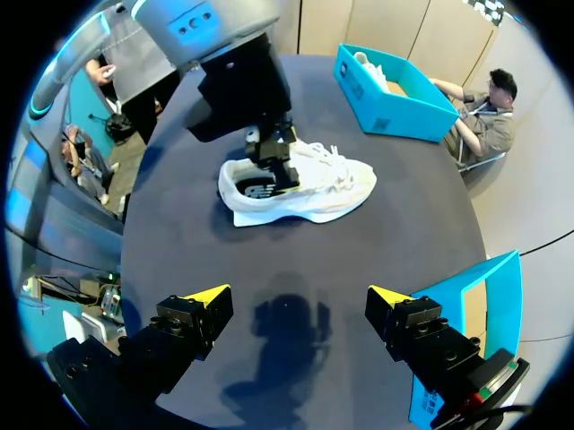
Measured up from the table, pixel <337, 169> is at 0.086m.
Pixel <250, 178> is 0.049m above the table.
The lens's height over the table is 0.334m.
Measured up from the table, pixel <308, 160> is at 0.091m.
